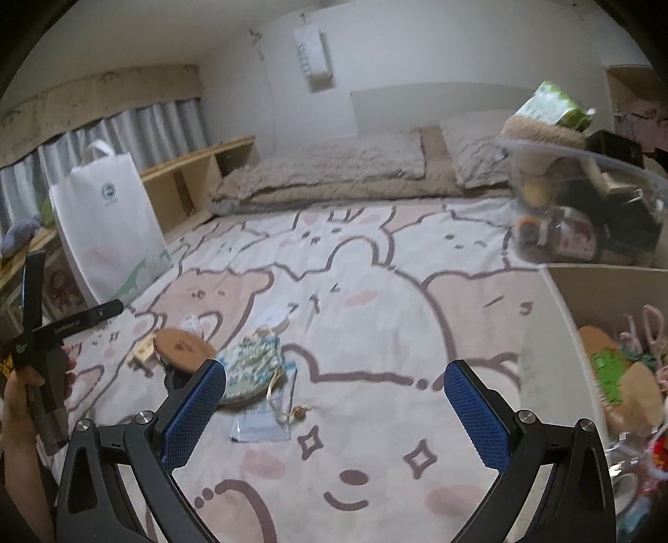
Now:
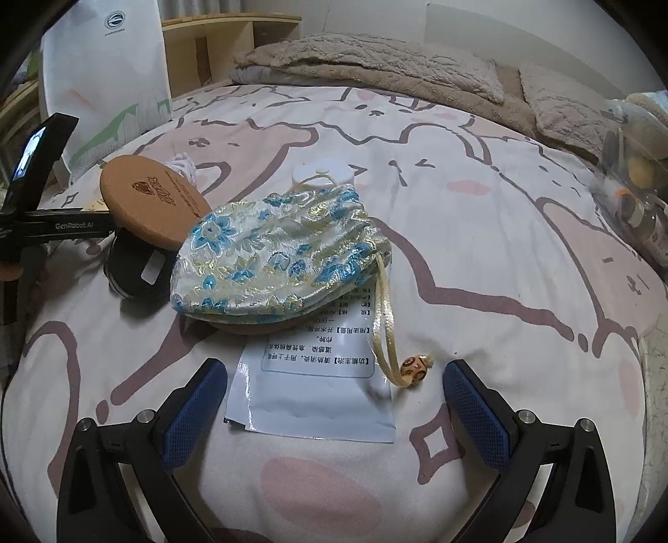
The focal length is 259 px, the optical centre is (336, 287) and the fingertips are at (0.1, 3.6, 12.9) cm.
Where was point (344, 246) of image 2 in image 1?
[265, 367]
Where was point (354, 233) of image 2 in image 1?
[268, 361]
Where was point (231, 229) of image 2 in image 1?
[226, 363]
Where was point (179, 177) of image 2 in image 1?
[193, 336]
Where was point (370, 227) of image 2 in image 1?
[274, 357]
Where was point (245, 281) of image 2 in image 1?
[233, 386]
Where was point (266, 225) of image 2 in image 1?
[240, 360]
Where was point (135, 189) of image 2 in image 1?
[176, 349]
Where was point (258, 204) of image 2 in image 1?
[237, 347]
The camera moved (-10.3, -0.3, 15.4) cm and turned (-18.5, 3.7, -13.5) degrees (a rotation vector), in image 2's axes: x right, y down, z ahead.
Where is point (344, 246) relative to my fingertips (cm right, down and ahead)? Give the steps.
In image 1: (265, 367)
Lens distortion: too large to triangulate
Depth ≈ 11.0 cm
Right of the camera = (x − centre x) × depth ÷ focal length = (344 − 336) × 11.0 ÷ 259 = 0.3 cm
Down from the camera = (y − centre y) × depth ÷ focal length = (246 − 287) × 11.0 ÷ 259 = -1.7 cm
From the fingertips = (right, down, depth) − fingertips = (0.3, -1.7, 11.0) − (0.1, 3.6, 12.9) = (0.2, -5.3, -1.9) cm
Would the fingertips close on that exact spot? no
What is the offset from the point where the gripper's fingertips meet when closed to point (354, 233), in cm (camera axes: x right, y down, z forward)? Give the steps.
In image 1: (268, 361)
Lens distortion: small
With the camera's turn undone = (268, 361) rotated by (18.5, -3.7, 13.5) degrees = (246, 257)
Shift in x = 246 − 354 = -108 px
Pixels from centre = 246 − 336 = -90 px
Depth = (focal length × move right − pixels from centre × move ahead) ÷ shift = (259 × (-10.3) − (-90) × 15.4) ÷ (-108) = (-2667.7 − (-1386)) ÷ (-108) = -1281.7 ÷ (-108) = 11.9 cm
Right of the camera = (x − centre x) × depth ÷ focal length = (354 − 336) × 11.9 ÷ 259 = 0.8 cm
Down from the camera = (y − centre y) × depth ÷ focal length = (233 − 287) × 11.9 ÷ 259 = -2.5 cm
From the fingertips = (right, down, depth) − fingertips = (0.8, -2.5, 11.9) − (0.1, 3.6, 12.9) = (0.7, -6.1, -1.0) cm
Would the fingertips close on that exact spot? no
